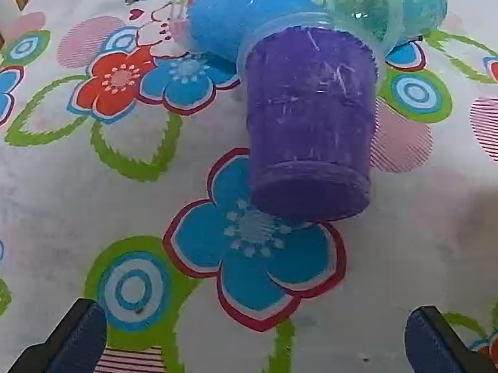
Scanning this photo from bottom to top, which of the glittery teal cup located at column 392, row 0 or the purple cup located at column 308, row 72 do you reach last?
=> the glittery teal cup
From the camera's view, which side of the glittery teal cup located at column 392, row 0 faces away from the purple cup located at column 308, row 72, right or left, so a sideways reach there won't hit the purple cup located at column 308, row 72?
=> right
